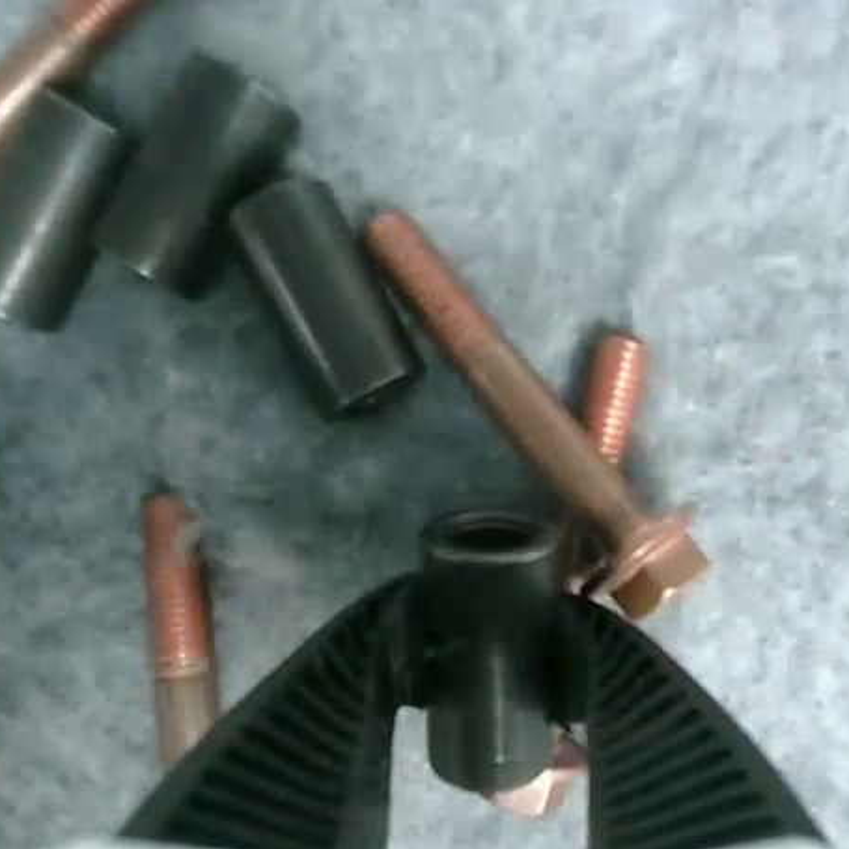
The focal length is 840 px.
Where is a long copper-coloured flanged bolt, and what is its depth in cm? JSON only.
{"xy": [659, 560], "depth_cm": 12.2}
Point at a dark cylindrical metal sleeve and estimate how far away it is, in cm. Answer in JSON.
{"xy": [353, 349], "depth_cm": 12.5}
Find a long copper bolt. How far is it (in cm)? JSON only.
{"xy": [174, 573], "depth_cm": 13.6}
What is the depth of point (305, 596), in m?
0.141
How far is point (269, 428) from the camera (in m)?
0.140
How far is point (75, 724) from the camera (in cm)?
14.4
